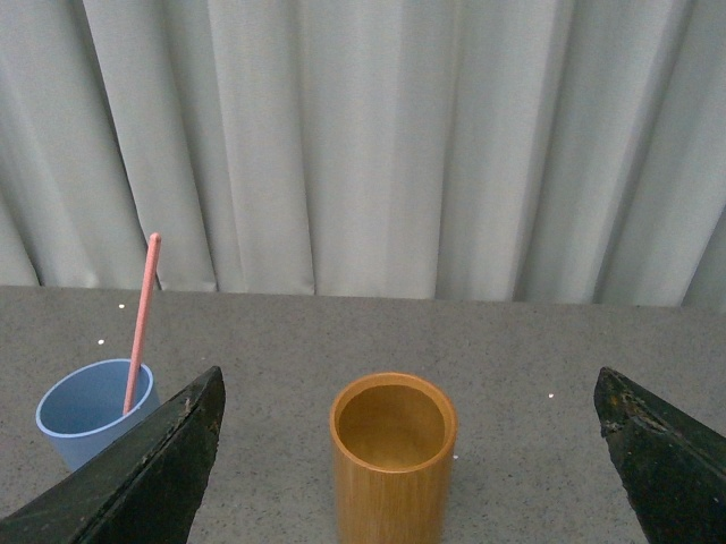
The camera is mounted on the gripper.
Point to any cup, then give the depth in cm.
(86, 411), 37.0 cm

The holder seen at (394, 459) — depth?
roughly 34.7 cm

